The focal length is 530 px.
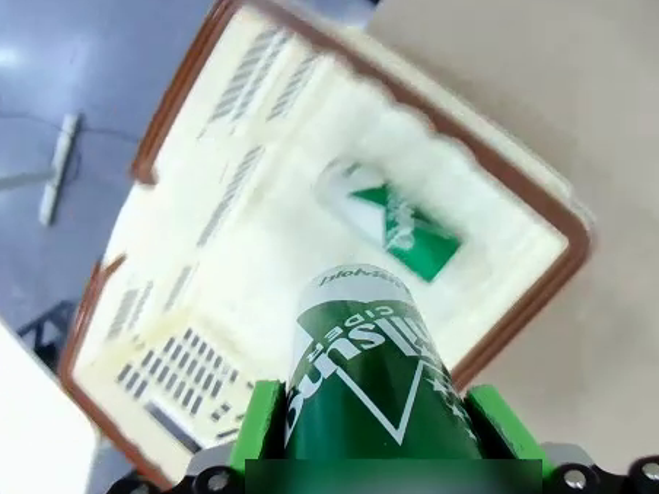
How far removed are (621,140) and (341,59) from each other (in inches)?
10.66

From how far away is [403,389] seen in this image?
12.1 centimetres

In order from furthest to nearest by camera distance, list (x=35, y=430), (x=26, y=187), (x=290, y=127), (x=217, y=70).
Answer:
(x=26, y=187) > (x=35, y=430) > (x=290, y=127) > (x=217, y=70)

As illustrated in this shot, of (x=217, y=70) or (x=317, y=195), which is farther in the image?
(x=317, y=195)

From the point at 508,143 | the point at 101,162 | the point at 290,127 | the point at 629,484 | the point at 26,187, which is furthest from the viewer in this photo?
the point at 26,187

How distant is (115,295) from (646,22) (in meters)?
0.50

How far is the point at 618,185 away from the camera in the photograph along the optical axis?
404 millimetres

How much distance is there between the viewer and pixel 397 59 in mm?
450

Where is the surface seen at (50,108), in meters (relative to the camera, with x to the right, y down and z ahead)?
(-1.085, -0.534, 1.807)

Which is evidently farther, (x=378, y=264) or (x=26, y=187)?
(x=26, y=187)

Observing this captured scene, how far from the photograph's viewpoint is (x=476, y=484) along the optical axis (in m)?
0.08

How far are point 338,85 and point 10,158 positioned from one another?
2.03 meters

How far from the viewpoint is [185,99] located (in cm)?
31.8

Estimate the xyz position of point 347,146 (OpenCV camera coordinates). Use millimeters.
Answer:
(16, -95, 492)

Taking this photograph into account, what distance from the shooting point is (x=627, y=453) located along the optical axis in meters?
0.45

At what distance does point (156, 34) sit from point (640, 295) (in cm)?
158.3

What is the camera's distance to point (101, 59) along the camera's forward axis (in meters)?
1.66

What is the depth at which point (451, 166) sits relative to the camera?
0.46m

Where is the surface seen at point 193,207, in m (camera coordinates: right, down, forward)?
(-0.116, -0.034, 0.440)

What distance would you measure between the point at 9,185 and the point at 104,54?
25.09 inches

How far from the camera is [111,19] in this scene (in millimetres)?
1610

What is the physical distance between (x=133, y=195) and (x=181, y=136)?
0.05 metres
